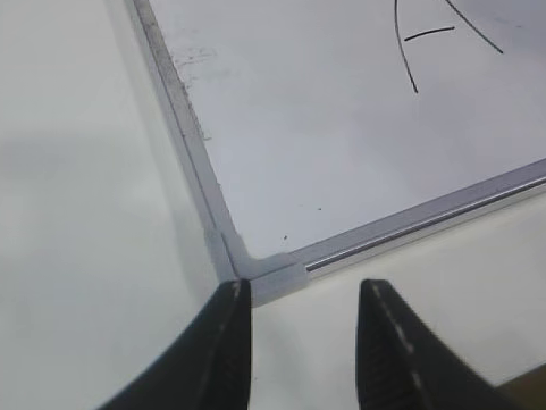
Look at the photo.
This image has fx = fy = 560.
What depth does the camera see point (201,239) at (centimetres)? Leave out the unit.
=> 33.6
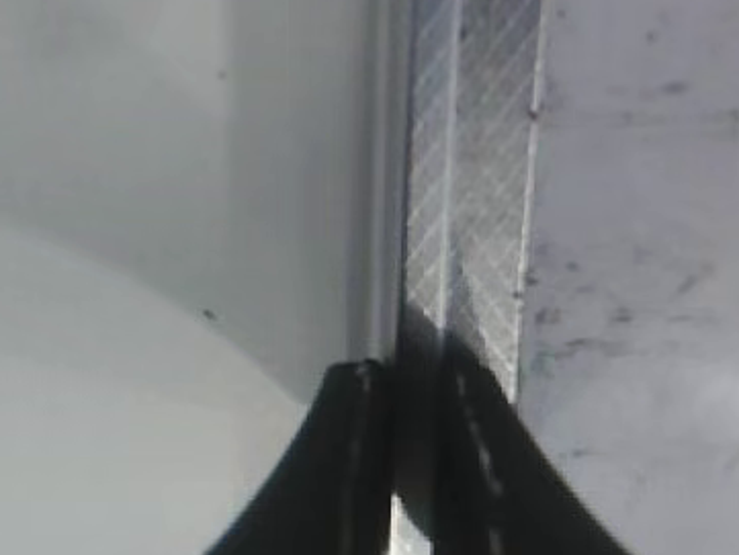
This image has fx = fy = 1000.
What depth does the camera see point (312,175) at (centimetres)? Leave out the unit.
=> 12.7
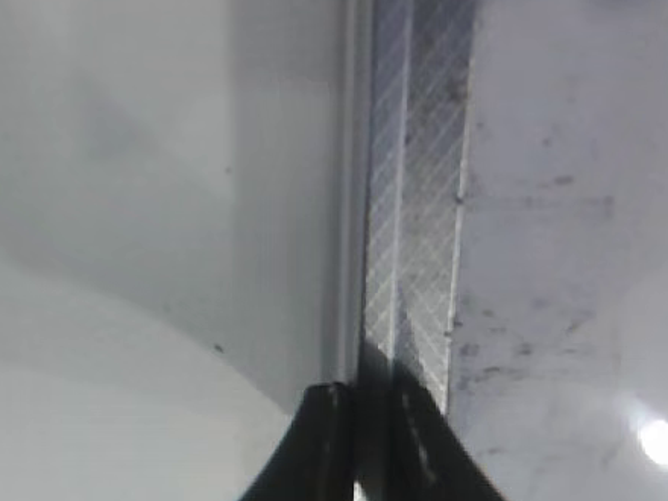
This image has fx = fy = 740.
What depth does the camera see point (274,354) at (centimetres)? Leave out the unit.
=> 13.3
